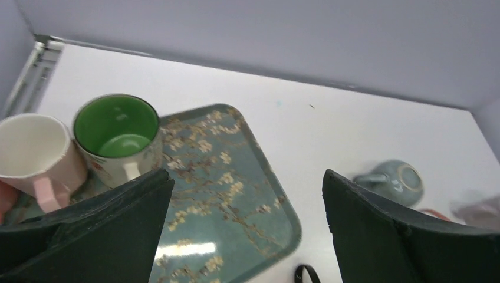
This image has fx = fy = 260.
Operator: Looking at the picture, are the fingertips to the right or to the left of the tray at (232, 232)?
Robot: right
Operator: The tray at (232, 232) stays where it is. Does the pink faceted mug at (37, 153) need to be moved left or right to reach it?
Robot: right
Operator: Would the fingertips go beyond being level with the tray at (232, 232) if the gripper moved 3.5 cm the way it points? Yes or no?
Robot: no
